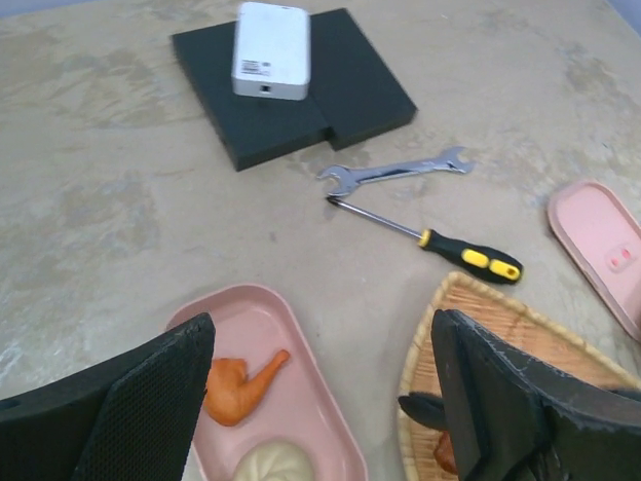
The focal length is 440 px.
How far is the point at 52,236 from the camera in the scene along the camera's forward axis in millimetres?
382

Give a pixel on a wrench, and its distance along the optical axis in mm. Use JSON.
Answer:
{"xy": [394, 172], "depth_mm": 454}

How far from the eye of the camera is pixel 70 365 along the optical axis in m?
0.34

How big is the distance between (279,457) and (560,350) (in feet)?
0.83

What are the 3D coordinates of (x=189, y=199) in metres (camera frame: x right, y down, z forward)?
(-0.118, -0.037, 0.412)

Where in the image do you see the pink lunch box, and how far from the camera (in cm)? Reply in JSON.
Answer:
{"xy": [328, 432], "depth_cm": 34.4}

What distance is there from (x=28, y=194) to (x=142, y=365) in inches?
14.41

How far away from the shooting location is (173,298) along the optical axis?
0.38 m

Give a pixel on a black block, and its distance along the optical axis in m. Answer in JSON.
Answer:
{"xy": [353, 98], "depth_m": 0.456}

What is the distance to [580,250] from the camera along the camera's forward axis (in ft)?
1.43

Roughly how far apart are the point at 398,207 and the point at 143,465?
36.9cm

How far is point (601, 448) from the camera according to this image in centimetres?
5.8

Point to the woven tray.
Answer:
(518,334)

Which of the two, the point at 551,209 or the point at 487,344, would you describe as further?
the point at 551,209

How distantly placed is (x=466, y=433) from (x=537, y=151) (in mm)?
470

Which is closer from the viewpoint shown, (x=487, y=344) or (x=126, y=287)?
(x=487, y=344)

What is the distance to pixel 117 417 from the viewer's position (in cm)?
9.0

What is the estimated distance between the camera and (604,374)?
0.36m

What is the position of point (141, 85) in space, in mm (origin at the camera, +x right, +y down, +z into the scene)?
(-178, -154, 455)

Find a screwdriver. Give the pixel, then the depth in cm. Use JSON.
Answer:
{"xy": [456, 252], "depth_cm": 40.6}

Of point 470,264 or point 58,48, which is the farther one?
point 58,48

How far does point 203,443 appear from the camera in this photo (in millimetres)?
328
